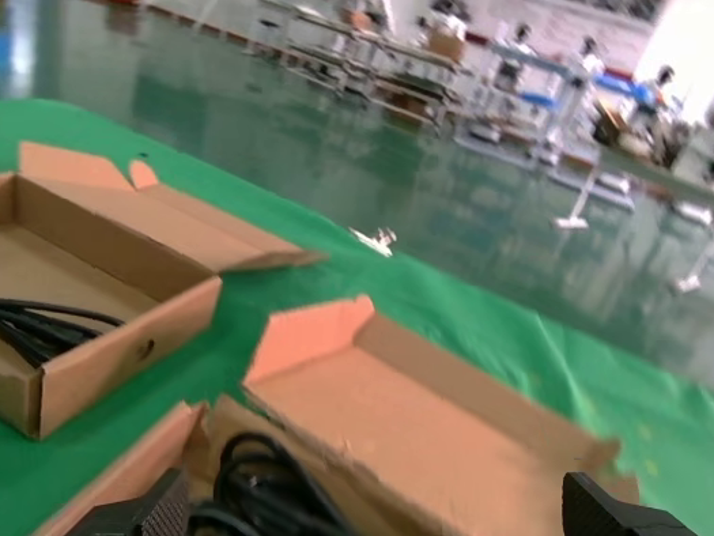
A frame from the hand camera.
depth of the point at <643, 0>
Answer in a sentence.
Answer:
The camera is 382cm from the point at <643, 0>.
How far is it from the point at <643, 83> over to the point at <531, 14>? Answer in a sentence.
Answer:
It's about 104cm.
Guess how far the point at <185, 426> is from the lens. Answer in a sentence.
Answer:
It's about 32cm away.
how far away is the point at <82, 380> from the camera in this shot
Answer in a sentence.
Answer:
It's 33cm away.
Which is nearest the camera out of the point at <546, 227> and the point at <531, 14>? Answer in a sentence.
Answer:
That would be the point at <546, 227>.
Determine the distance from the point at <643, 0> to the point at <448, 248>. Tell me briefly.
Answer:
approx 274cm
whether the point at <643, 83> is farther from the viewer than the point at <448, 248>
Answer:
yes
